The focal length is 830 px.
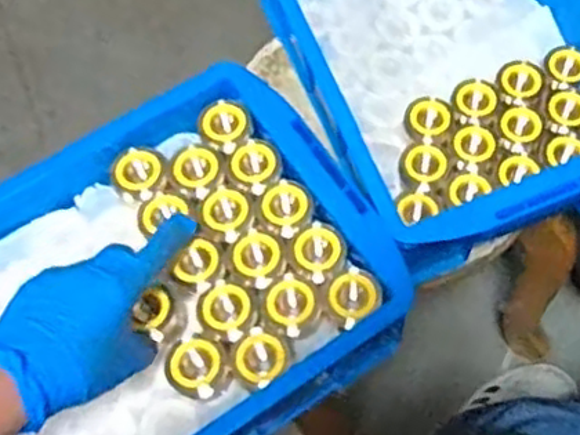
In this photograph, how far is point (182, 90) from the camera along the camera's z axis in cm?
62.9

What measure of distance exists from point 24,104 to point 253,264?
83.0 cm

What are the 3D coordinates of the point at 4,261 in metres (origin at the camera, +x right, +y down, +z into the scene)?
(-0.207, 0.032, 0.636)

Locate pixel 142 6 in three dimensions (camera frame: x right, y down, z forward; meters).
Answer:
(-0.235, -0.341, 1.360)

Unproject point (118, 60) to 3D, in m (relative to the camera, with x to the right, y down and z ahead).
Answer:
(-0.269, -0.249, 1.339)

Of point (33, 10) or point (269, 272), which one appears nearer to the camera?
point (269, 272)

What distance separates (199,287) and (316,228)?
9.0 centimetres

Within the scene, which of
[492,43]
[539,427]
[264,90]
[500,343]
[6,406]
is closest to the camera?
[6,406]

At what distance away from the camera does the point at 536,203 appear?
0.572 meters

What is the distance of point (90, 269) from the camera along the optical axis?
52.1 cm

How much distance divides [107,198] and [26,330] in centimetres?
18.6

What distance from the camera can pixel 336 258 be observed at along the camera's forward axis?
1.905 ft

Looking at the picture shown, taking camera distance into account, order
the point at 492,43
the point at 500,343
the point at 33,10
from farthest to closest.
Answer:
the point at 33,10, the point at 500,343, the point at 492,43

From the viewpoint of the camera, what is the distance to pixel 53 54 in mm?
1295

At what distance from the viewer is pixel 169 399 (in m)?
0.576

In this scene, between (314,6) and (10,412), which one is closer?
(10,412)

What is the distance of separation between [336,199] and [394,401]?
0.631m

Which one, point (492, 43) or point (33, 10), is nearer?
point (492, 43)

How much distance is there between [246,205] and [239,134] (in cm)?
6.2

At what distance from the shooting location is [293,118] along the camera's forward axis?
62.1cm

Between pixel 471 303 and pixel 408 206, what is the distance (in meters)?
0.530

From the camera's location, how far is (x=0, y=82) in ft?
4.289

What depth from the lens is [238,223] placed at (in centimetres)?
59.9
